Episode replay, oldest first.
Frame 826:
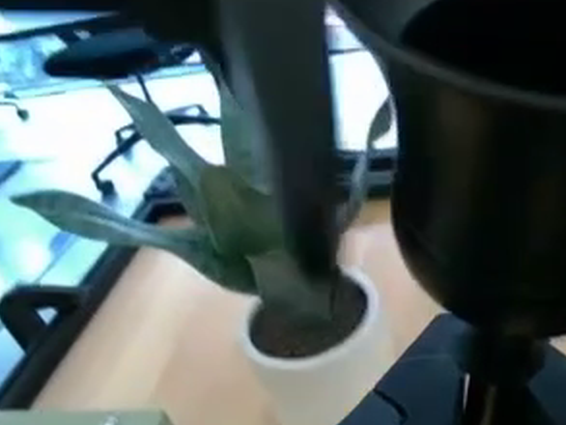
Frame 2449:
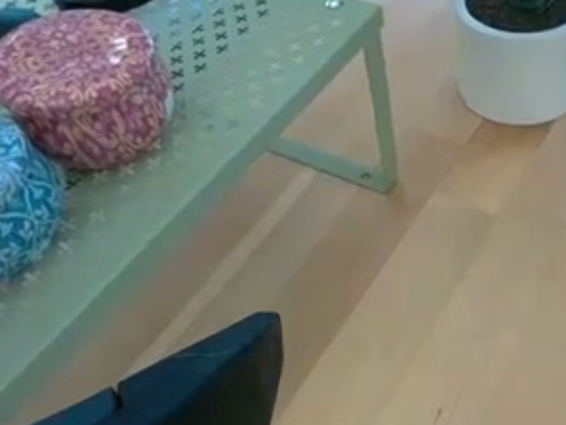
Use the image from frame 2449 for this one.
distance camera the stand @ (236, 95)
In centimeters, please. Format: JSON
{"answer_cm": 29.3}
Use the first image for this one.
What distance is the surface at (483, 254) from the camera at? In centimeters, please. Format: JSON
{"answer_cm": 6.0}
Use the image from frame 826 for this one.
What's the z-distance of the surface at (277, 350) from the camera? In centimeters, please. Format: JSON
{"answer_cm": 39.6}
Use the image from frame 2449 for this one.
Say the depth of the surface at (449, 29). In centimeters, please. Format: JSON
{"answer_cm": 51.6}
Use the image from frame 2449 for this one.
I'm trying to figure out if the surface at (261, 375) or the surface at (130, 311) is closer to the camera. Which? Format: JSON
{"answer": "surface at (261, 375)"}
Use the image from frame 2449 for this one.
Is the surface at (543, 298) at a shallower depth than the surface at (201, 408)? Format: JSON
{"answer": false}
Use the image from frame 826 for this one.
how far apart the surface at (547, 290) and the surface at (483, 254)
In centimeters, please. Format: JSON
{"answer_cm": 0.8}
